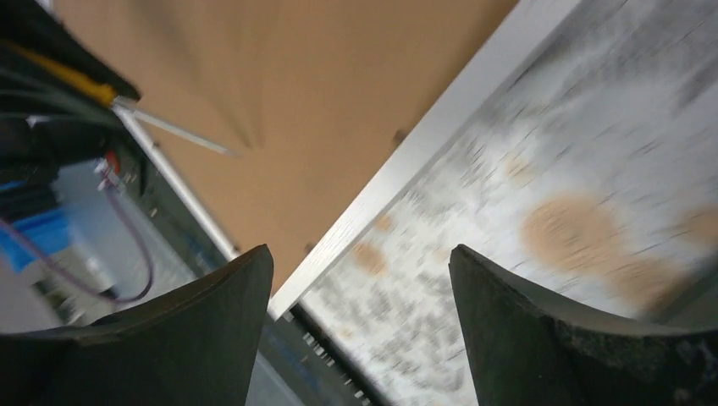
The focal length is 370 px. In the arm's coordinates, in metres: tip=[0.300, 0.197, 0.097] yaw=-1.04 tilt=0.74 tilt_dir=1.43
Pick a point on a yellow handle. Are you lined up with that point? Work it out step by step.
Yellow handle: pixel (98, 90)
Going straight down, the gripper lands at: (453, 183)
Error right in the image ≈ -0.218 m
Error up in the image ≈ 0.049 m
Image right, in the arm's axes = (cos(yaw), sin(yaw)) = (cos(-1.04), sin(-1.04)) = (0.506, -0.862)
Image up, in the arm's axes = (-sin(yaw), cos(yaw)) = (0.862, 0.506)
Move = error right · image right + error up · image up = -0.218 · (0.506, -0.862) + 0.049 · (0.862, 0.506) = (-0.068, 0.213) m
New position = tip + move = (0.300, 0.197) + (-0.068, 0.213) = (0.232, 0.410) m
Length of the move = √((-0.068)² + 0.213²) = 0.224 m
Lined up (within 0.02 m)? 0.224 ≥ 0.02, so no
